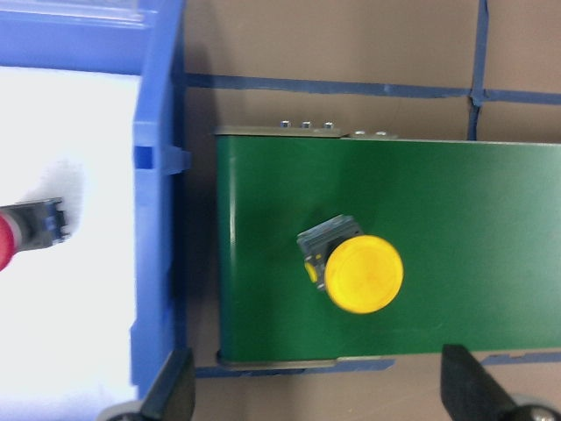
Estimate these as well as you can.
Prompt: From the camera's view, which way should the yellow button at (365, 267) not be slid if it is meant to get closer to the red button at (6, 234) sideways: left or right?
1: left
2: right
Response: 2: right

Prompt: Numbering the items starting from the image's left edge, which gets number 1, the yellow button at (365, 267) or the red button at (6, 234)?
1: the red button
2: the yellow button
Response: 1: the red button

